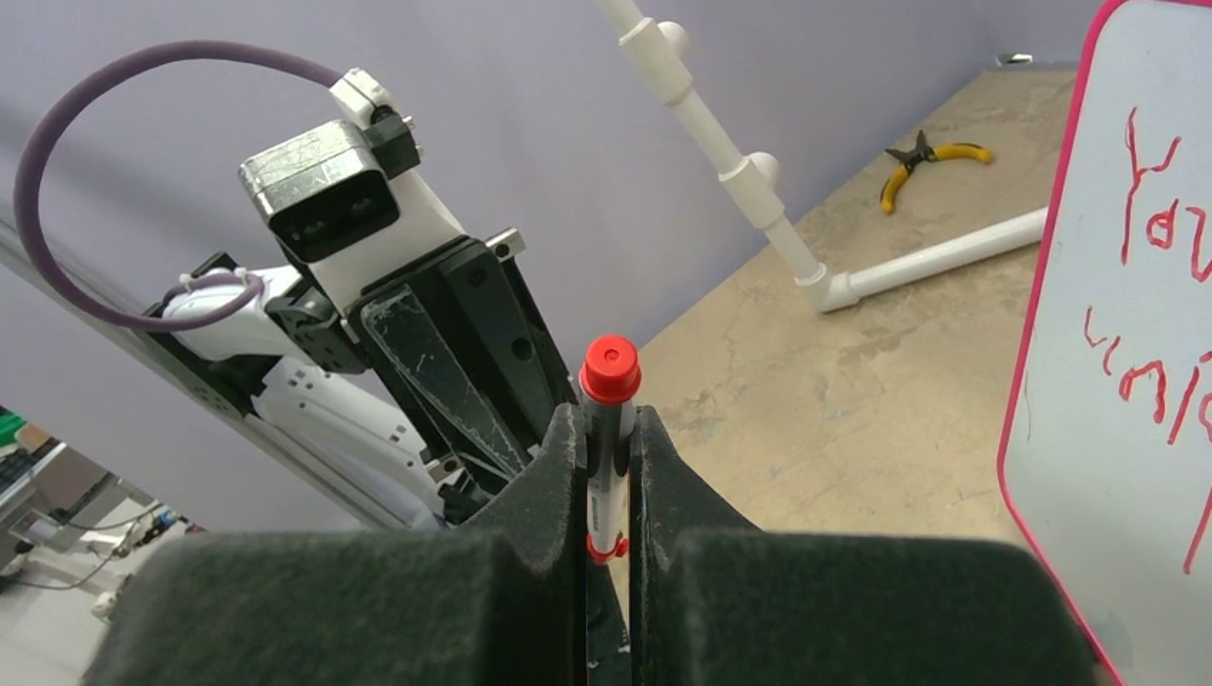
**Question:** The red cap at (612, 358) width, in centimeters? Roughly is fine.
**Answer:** 1 cm

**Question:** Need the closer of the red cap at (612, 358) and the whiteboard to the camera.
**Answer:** The red cap

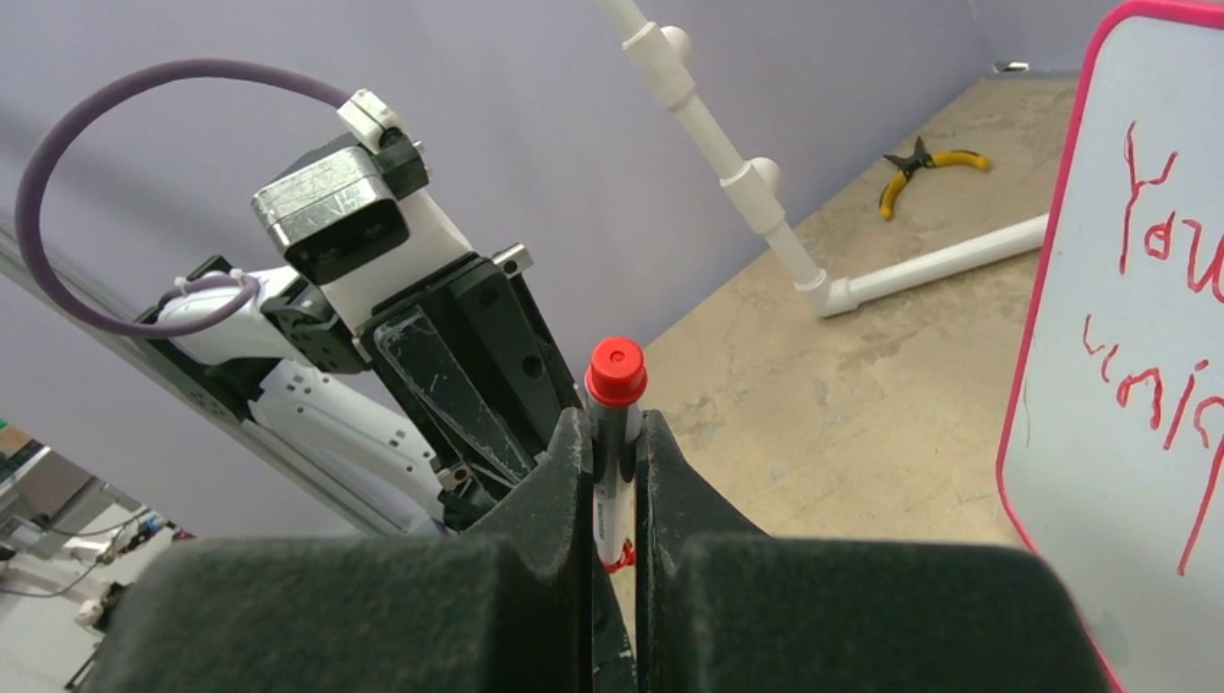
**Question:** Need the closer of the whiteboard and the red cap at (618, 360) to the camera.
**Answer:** The red cap

